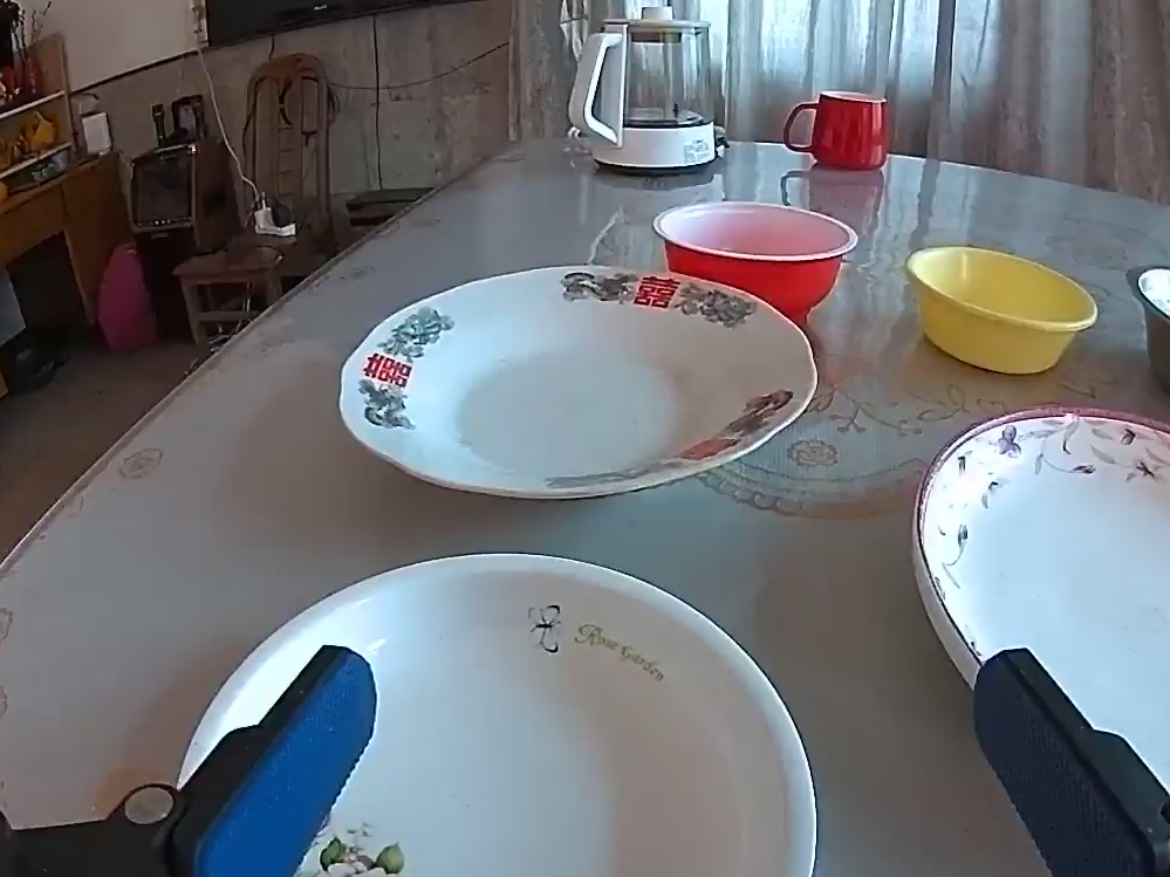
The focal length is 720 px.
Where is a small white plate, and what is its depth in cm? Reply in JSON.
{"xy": [563, 378], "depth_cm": 33.5}
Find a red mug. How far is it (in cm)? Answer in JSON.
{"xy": [850, 125], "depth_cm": 74.9}
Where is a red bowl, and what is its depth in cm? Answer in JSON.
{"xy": [766, 235], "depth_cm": 44.0}
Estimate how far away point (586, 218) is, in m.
0.589
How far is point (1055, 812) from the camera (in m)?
0.074
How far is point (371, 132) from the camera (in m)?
2.013
